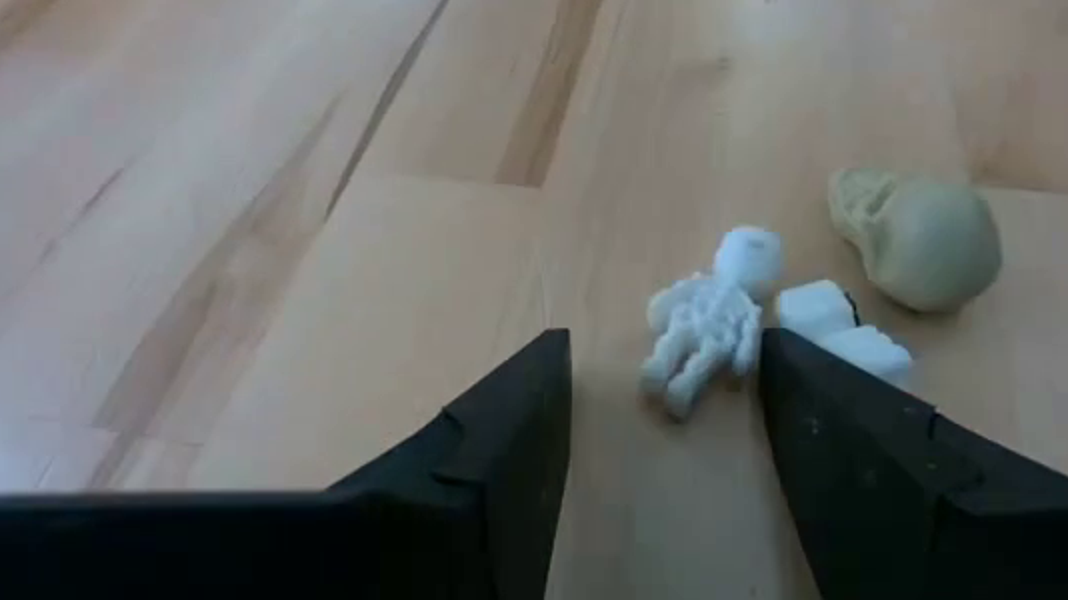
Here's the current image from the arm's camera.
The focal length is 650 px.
[request] Quick one: is the pale grey-green skull at (917, 221) under 5 cm wide?
[reply] yes
[request] Depth to the tiny white skeleton decoration at (705, 313), please. Measure in centimeters. Just the number.
[reply] 11
[request] Measure the straight-line distance from the pale grey-green skull at (917, 221) to the tiny white skeleton decoration at (705, 313). Measure in centimeters. Just the number.
[reply] 4
